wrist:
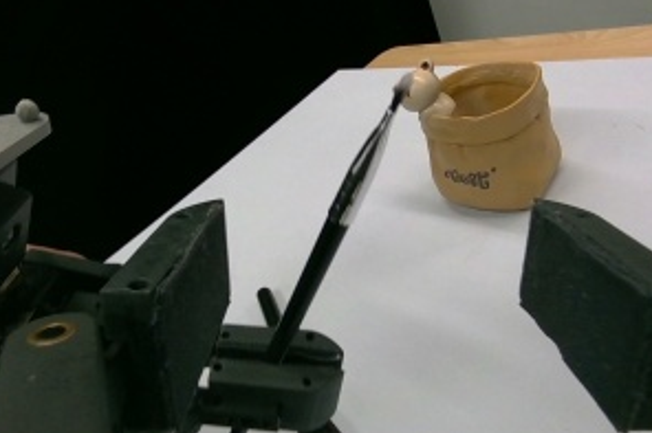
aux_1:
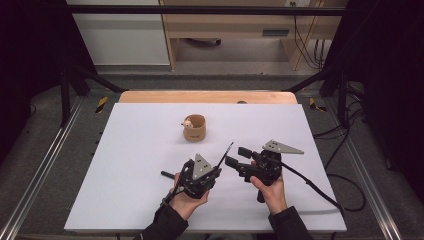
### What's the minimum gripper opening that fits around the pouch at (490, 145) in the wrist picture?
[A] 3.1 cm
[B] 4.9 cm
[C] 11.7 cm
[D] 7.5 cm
[D]

